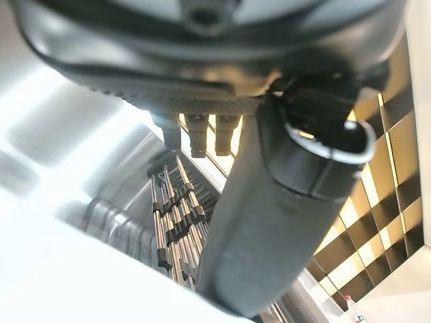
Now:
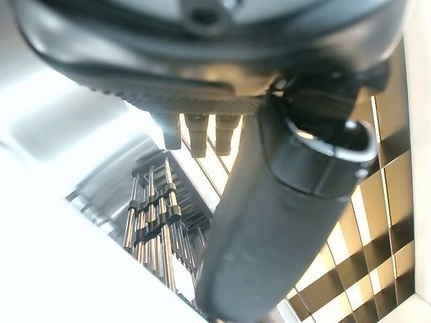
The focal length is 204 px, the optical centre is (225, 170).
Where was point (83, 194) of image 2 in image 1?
[103, 197]
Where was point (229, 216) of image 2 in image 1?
on the gripper
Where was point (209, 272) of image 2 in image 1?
on the gripper
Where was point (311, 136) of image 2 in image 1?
on the gripper
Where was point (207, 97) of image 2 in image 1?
on the gripper
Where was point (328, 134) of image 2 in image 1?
on the gripper
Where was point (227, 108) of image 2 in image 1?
on the gripper
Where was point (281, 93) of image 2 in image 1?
on the gripper
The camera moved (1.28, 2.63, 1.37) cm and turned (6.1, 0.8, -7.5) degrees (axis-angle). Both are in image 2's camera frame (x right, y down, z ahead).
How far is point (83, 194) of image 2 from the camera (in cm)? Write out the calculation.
Same point in image 1: (103, 197)
Lens distortion: small
Corrected for the turn = (103, 197) rotated by (-6.1, -0.8, 7.5) degrees = (93, 203)
Parallax in x = 93 - 83 = 10 px
Pixels from centre = 93 - 225 = -132 px
Depth = (focal length * move right - pixels from centre * move ahead) / parallax = (204 * 1.28 - (-132) * 1.37) / 10 = (261.12 - (-180.84)) / 10 = 441.96 / 10 = 44.2 cm
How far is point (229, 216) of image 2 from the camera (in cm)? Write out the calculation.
Same point in image 1: it moves with the camera, so can't triangulate
Estimated depth ~ 7.0 cm
